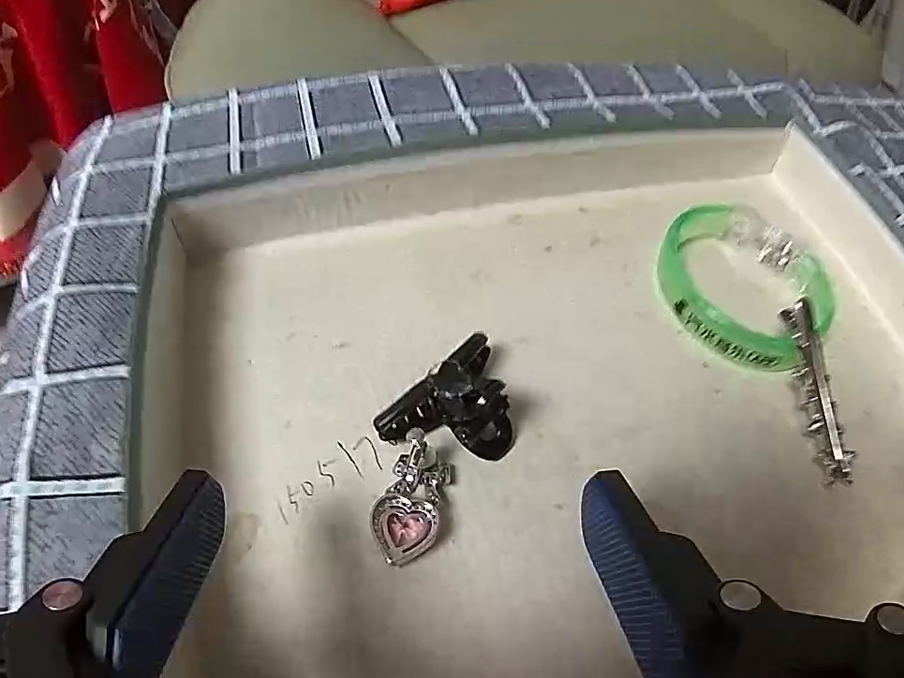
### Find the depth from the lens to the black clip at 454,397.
Approx. 15.3 cm

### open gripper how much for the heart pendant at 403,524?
Approx. 1.8 cm

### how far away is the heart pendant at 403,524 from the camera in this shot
Approx. 14.4 cm

